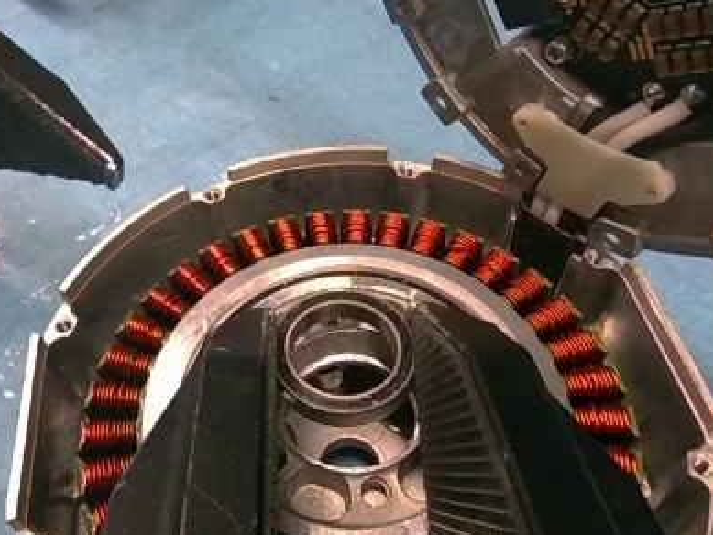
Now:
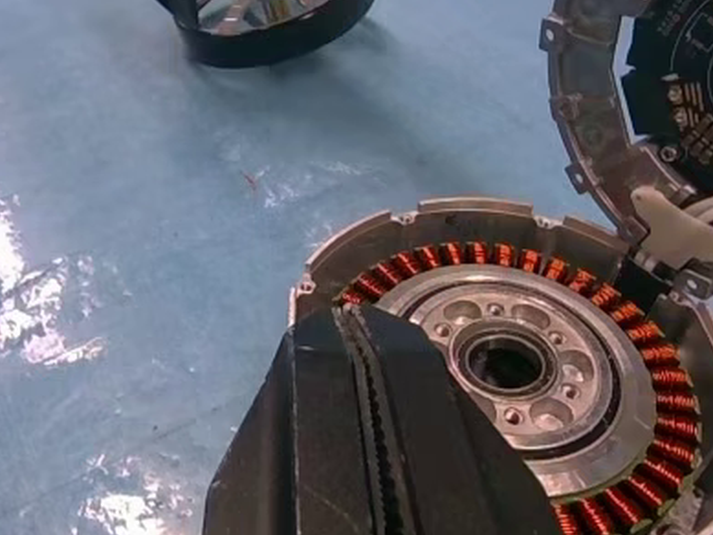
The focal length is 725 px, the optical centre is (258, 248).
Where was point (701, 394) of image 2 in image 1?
[639, 399]
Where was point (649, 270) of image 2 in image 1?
[553, 222]
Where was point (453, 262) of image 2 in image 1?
[285, 248]
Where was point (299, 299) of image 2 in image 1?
[51, 348]
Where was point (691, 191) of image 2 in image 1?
[596, 104]
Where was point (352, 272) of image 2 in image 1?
[146, 283]
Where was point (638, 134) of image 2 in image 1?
[511, 28]
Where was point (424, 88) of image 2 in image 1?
[276, 1]
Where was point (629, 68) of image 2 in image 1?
out of view
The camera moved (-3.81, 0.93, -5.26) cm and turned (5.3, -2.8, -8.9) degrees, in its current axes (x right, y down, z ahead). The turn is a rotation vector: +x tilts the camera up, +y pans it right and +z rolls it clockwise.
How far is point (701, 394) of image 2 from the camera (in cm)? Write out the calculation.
In image 1: (639, 399)
Lens distortion: small
Without the rotation = (639, 399) rotated by (-5.3, 2.8, 8.9) degrees = (662, 539)
Shift in y = 539 - 394 = 145 px
Pixels from centre = 539 - 248 = 291 px
Depth = (focal length · move down - pixels from centre · move ahead) / shift = (725 · 0.93 - 291 · (-5.26)) / 145 = (674.25 - (-1530.66)) / 145 = 2204.91 / 145 = 15.2 cm
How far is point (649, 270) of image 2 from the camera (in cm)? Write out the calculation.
In image 1: (553, 222)
Lens distortion: small
Without the rotation = (553, 222) rotated by (-5.3, 2.8, 8.9) degrees = (592, 339)
Shift in y = 339 - 270 = 69 px
Pixels from centre = 339 - 248 = 91 px
Depth = (focal length · move down - pixels from centre · move ahead) / shift = (725 · 0.93 - 91 · (-5.26)) / 69 = (674.25 - (-478.66)) / 69 = 1152.91 / 69 = 16.7 cm
